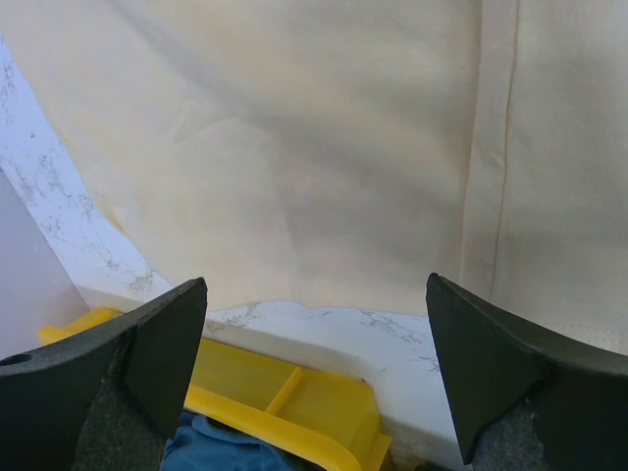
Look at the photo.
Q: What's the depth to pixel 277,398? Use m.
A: 0.243 m.
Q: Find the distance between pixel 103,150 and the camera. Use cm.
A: 27.0 cm.
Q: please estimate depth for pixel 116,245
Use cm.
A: 33.8 cm.
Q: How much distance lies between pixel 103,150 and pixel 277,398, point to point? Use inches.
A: 8.2 in.
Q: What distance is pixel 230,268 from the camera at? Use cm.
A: 26.6 cm.
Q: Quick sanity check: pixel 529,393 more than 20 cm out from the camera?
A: No.
